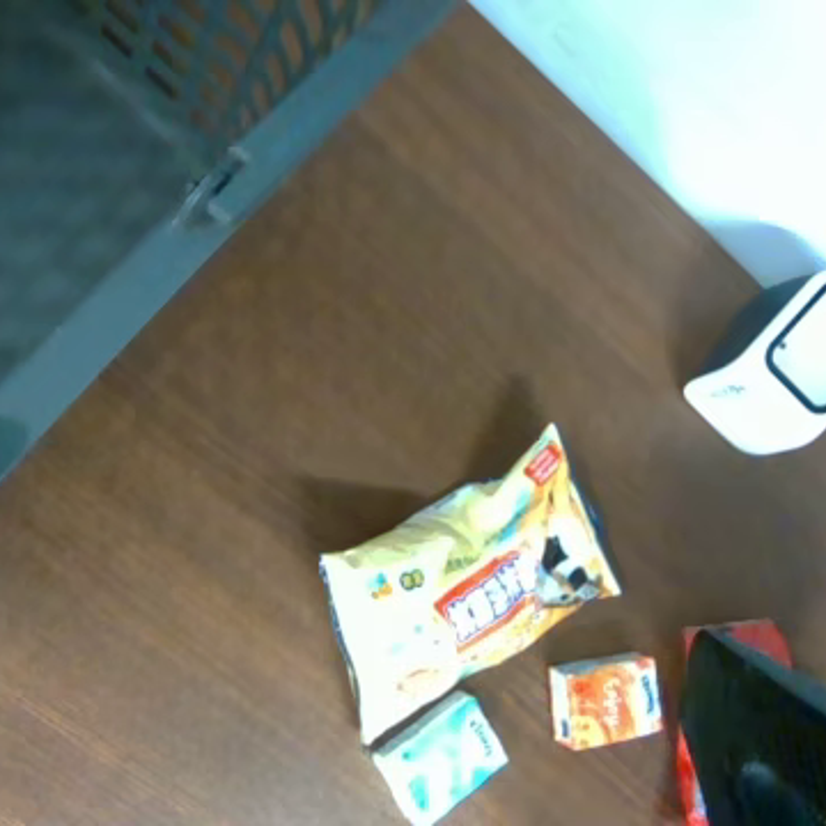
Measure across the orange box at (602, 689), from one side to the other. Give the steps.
True size ≈ 6.0 cm
Opposite edges: (597, 659), (611, 742)
Size in pixels = √((611 - 597)² + (742 - 659)²) = 84 px
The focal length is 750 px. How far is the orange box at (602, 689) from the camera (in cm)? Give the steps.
Distance = focal length · true size / size in pixels = 750 · 6.0 / 84 = 53.6 cm
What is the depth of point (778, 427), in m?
0.557
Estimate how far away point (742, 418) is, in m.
0.576
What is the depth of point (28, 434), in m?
0.194
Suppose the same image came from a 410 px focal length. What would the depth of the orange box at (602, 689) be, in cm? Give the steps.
Distance = focal length · true size / size in pixels = 410 · 6.0 / 84 = 29.3 cm
